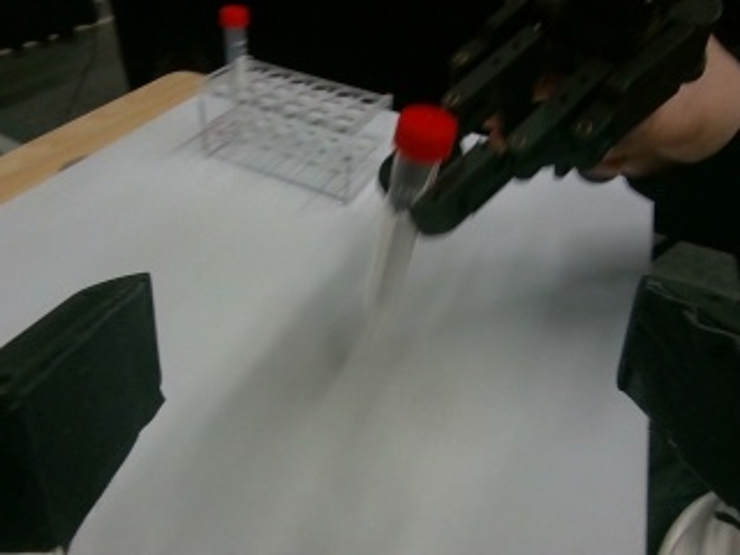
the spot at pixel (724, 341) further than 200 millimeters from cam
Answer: No.
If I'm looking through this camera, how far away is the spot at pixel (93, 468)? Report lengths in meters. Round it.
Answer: 0.07 meters or so.
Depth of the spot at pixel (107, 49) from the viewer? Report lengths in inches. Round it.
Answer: I'd estimate 85 inches.
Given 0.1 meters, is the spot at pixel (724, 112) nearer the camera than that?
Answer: No.
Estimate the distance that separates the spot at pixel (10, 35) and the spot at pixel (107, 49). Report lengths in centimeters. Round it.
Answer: My estimate is 36 centimeters.
